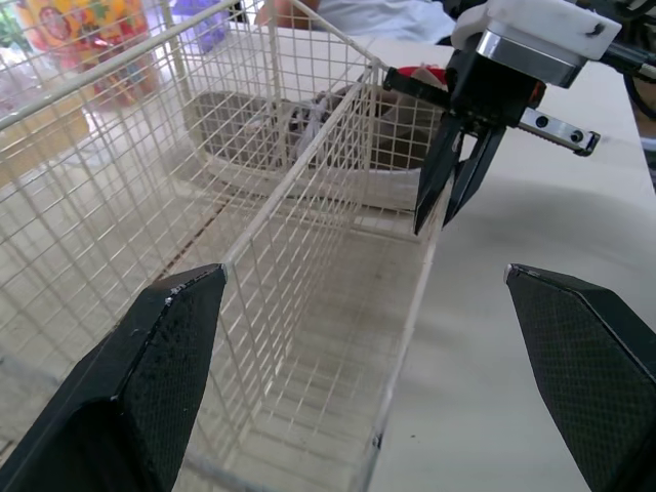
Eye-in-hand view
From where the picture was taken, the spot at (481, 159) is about 20.5 centimeters away.
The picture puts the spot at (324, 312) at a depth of 27.1 centimeters.
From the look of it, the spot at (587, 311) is 6.9 centimeters from the camera.
